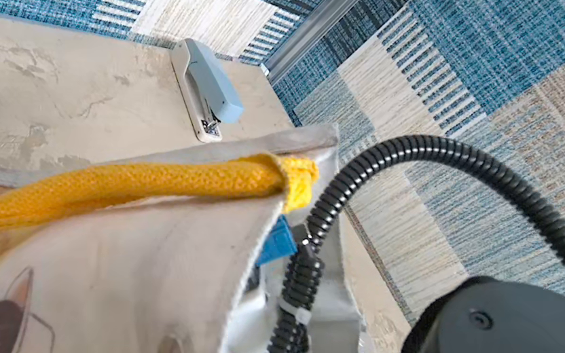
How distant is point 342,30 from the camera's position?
33.11 inches

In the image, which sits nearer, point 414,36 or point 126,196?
point 126,196

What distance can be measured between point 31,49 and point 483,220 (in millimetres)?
650

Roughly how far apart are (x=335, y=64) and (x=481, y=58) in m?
0.229

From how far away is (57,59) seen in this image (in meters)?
0.483

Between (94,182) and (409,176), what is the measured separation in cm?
70.4

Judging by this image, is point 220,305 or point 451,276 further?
point 451,276

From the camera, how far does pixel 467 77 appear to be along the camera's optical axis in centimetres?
73.8

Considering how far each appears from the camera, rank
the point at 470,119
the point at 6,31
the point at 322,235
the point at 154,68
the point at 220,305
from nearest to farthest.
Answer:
1. the point at 220,305
2. the point at 322,235
3. the point at 6,31
4. the point at 154,68
5. the point at 470,119

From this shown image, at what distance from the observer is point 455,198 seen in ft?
2.469

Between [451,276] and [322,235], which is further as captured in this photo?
[451,276]

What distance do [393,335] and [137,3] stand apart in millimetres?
570

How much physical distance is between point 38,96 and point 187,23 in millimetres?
304

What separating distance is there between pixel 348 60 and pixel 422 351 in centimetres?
72.5

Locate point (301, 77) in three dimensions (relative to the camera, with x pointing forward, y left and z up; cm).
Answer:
(88.7, -2.7, 17.4)

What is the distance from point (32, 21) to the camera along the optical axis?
484mm

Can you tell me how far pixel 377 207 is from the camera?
81.7cm

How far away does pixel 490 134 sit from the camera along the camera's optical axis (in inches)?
28.51

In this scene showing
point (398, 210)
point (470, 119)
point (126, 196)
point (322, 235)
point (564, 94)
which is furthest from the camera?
point (398, 210)

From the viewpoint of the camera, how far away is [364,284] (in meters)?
0.718

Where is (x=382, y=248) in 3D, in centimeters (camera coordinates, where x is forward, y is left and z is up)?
(81.3, -16.0, -11.5)

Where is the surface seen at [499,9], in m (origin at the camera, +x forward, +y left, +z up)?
(0.716, -0.292, 0.216)

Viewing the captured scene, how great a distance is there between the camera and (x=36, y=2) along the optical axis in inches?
19.79
